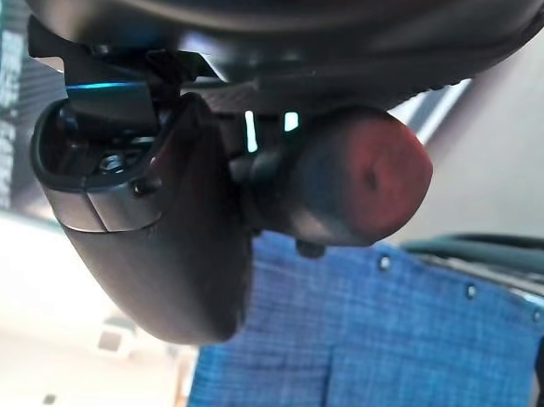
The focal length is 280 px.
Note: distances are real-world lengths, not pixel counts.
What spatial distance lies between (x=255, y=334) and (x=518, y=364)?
298 millimetres

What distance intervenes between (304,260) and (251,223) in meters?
0.14

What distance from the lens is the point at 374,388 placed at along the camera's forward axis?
0.699ft

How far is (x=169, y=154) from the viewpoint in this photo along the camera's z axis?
0.06m

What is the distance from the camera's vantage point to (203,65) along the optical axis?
61 millimetres

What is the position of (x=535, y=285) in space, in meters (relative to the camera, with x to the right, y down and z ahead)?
(0.247, 0.077, 0.257)

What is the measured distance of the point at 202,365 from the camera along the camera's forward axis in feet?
0.55

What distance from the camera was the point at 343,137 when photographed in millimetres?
63

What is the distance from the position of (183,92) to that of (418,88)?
0.05 meters

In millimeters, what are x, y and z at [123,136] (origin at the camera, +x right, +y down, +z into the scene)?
(-29, -13, 57)

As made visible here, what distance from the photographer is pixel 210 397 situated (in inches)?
6.52

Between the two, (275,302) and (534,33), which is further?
(275,302)

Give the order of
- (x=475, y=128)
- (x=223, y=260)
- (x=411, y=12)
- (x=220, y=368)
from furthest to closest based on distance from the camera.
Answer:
(x=475, y=128) > (x=220, y=368) > (x=223, y=260) > (x=411, y=12)

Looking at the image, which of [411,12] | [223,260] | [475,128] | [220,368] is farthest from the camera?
[475,128]

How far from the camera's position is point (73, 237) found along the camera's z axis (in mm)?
58

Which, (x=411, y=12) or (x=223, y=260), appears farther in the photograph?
(x=223, y=260)

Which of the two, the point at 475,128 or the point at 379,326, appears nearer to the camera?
the point at 379,326

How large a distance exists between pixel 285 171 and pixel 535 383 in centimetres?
40.7

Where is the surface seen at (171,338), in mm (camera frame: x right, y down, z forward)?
(-28, 38, 79)

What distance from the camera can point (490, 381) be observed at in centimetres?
26.8

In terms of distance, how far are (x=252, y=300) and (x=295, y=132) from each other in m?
0.14

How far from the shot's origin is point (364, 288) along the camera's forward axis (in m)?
0.23

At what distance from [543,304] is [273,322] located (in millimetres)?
319
